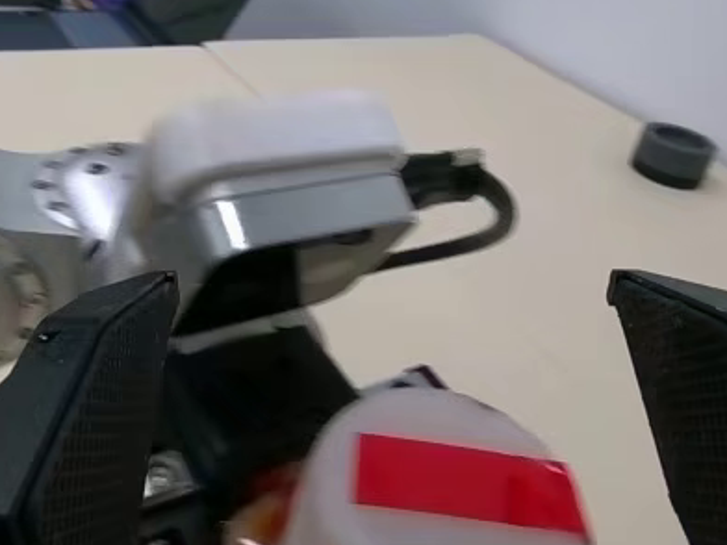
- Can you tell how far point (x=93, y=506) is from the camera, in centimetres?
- Maybe 7.1 cm.
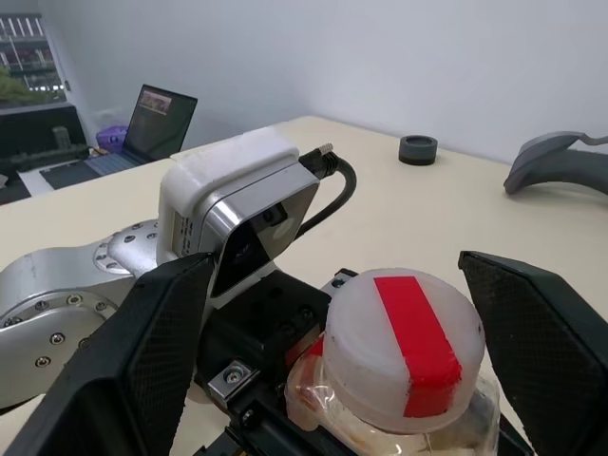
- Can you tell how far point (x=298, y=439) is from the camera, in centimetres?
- Maybe 10.8 cm.
